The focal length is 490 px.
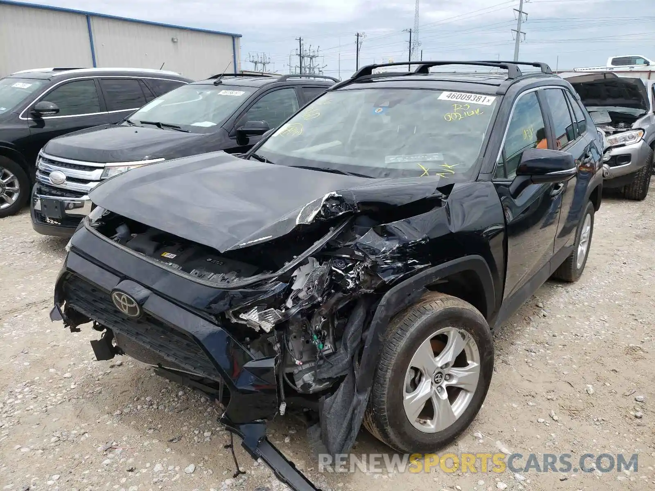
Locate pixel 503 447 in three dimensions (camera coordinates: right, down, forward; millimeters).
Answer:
(916, 1055, 2537)

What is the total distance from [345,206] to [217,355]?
0.80 meters

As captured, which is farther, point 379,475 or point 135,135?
point 135,135

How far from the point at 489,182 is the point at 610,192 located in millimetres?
7188

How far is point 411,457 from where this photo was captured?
245cm

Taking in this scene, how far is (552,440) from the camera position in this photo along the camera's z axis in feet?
8.49

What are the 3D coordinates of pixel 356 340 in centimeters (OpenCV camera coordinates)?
(12, 40, 204)

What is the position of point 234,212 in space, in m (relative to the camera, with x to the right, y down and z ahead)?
(-0.44, -0.16, 2.28)

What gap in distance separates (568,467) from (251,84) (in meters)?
5.32

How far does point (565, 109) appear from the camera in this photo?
13.0ft

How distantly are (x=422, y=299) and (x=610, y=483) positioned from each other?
126cm

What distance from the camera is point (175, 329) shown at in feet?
6.81

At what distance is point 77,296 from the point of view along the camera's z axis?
2.54 meters

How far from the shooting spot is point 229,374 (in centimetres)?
191

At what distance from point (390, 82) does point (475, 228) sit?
4.91 ft

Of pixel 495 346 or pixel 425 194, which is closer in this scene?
pixel 425 194

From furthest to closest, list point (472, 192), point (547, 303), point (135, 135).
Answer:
point (135, 135)
point (547, 303)
point (472, 192)

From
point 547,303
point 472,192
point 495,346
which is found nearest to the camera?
point 472,192

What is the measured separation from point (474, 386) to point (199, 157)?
219cm

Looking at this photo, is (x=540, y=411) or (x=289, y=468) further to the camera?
(x=540, y=411)

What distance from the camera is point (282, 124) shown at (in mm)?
3760

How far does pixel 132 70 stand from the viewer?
745cm

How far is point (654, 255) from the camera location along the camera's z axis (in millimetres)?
5465
